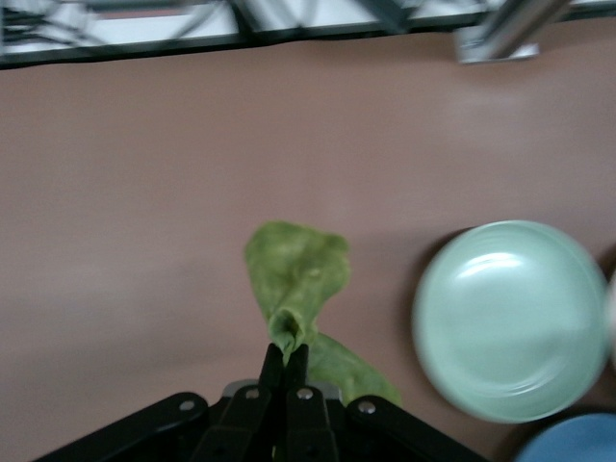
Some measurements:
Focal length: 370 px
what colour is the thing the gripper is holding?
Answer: light green
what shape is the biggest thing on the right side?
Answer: round
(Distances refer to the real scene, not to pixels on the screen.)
How far off is the point at (281, 155) from the point at (466, 367)? Answer in a sentence.
Answer: In the real scene, the point at (466, 367) and the point at (281, 155) are separated by 0.280 meters, point to point.
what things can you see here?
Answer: a leafy piece of lettuce in a black gripper, a few plates on the right, and a metal frame with some cables at the top.
Checking: how far is the mint green plate at (512, 320) from my camera right now? Answer in a sentence.
Answer: The estimated depth of the mint green plate at (512, 320) from the camera is 0.373 meters.
